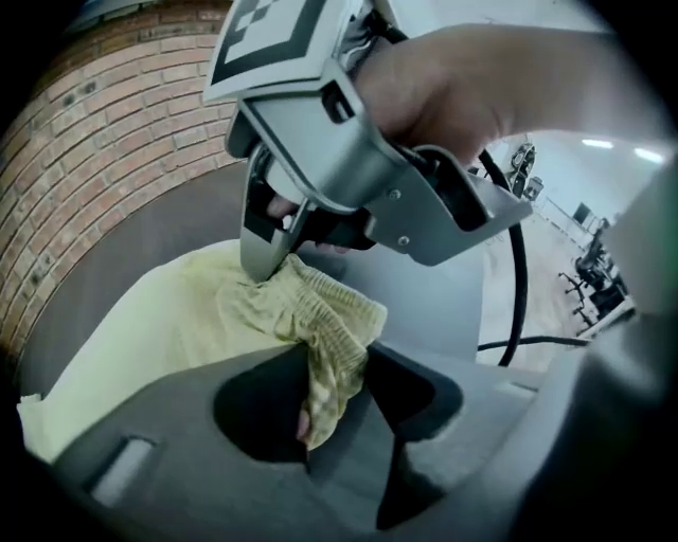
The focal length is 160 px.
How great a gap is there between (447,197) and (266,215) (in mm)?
107

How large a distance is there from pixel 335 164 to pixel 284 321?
3.17 inches

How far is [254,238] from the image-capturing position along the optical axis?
0.330 feet

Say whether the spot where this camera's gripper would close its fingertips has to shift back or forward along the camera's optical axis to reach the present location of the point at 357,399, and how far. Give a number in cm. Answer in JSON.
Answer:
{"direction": "back", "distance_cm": 3.8}

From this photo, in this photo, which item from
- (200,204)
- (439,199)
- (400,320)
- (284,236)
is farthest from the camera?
(200,204)

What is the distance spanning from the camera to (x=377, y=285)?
0.478 ft

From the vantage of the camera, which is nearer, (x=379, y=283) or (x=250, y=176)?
(x=250, y=176)

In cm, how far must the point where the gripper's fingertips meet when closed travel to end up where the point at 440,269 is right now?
12.8

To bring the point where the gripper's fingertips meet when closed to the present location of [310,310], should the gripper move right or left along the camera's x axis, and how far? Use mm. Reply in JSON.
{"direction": "left", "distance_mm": 23}

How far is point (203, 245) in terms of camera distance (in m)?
0.177

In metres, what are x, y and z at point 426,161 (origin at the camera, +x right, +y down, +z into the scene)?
(0.041, -0.049, 0.061)

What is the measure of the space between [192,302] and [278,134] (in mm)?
119

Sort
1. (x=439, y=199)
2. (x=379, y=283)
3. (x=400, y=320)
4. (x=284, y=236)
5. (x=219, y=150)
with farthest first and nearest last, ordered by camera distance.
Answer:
1. (x=219, y=150)
2. (x=379, y=283)
3. (x=400, y=320)
4. (x=284, y=236)
5. (x=439, y=199)

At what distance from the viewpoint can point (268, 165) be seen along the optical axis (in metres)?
0.077

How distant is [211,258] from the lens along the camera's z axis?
10.8 centimetres

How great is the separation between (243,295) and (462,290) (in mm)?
199

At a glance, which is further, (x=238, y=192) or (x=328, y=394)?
(x=238, y=192)

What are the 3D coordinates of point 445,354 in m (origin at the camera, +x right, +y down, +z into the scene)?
(0.084, 0.069, 0.103)

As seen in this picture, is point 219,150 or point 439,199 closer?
point 439,199

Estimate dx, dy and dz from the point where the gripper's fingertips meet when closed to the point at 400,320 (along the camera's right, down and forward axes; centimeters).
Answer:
(4.3, -0.9, 1.3)

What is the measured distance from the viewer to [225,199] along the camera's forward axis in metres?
0.271

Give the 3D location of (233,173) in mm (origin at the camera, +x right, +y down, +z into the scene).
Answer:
(-329, -295, 406)

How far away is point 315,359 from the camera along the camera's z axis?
0.073 m

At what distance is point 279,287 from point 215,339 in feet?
0.173

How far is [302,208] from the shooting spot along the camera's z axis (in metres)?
0.088

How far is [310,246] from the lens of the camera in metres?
0.179

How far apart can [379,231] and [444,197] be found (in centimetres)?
4.0
